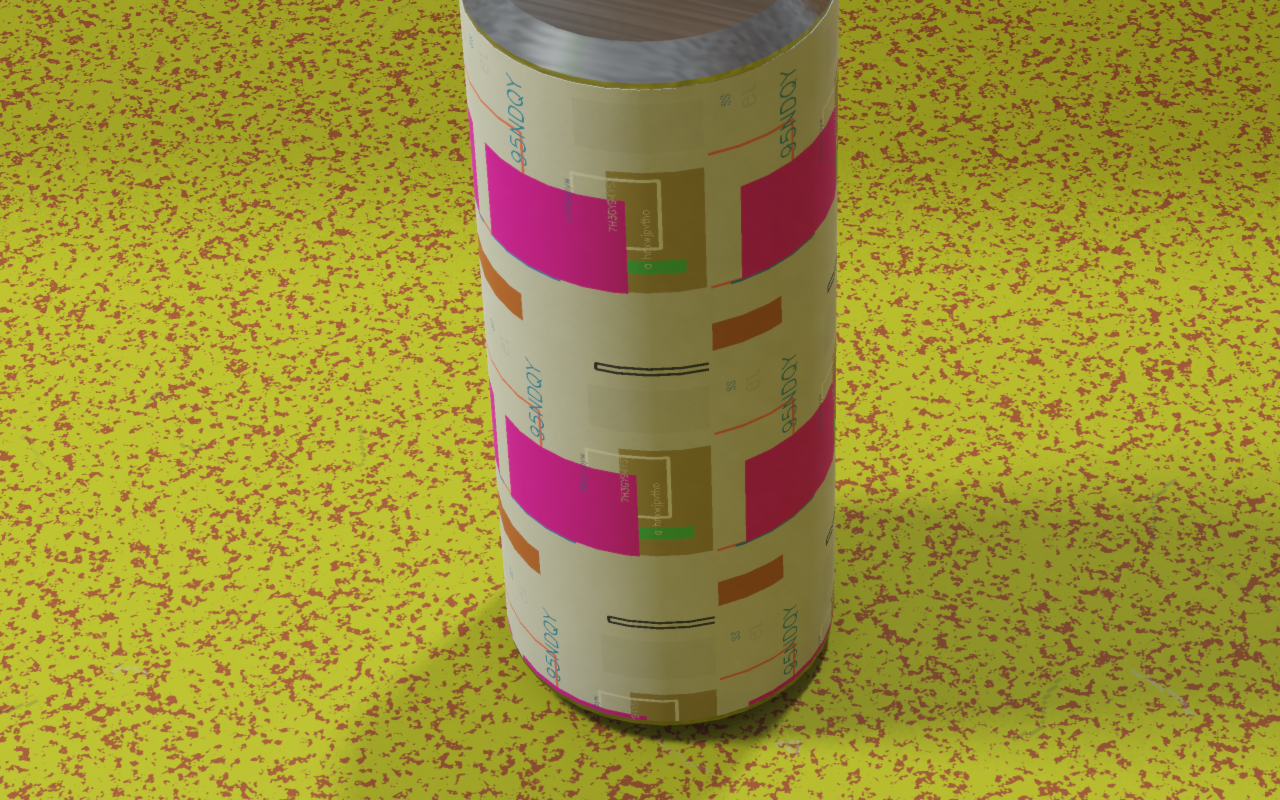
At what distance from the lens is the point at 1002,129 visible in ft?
2.258

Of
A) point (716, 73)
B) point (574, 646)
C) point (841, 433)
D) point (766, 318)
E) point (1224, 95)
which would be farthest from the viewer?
point (1224, 95)

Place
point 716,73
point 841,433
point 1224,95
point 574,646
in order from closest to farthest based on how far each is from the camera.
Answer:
1. point 716,73
2. point 574,646
3. point 841,433
4. point 1224,95

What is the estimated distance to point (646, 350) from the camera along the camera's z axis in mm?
519

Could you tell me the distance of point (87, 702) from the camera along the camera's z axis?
58.5 centimetres

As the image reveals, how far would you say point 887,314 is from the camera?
0.650 m

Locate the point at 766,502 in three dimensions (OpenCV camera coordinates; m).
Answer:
(0.019, 0.015, 0.546)

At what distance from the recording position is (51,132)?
69.7 centimetres

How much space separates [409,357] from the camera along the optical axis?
0.645m

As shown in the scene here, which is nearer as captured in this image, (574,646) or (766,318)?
(766,318)

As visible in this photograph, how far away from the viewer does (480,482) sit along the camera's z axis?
620 millimetres

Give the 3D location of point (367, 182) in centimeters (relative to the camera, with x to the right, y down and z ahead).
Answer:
(-5.1, -4.1, 68.2)

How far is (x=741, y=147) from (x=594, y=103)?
22 mm

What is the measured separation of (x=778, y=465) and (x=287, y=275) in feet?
0.494

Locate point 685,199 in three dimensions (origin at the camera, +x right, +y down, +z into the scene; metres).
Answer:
(0.006, -0.028, 0.501)

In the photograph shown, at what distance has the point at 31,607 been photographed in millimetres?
601

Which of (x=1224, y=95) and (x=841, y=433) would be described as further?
(x=1224, y=95)

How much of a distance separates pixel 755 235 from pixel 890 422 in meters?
0.124

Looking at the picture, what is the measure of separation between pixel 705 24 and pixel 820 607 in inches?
4.76

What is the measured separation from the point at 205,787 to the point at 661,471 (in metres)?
0.094

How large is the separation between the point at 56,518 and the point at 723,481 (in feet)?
0.448

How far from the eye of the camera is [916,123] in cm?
69.1

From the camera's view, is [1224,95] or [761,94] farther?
[1224,95]
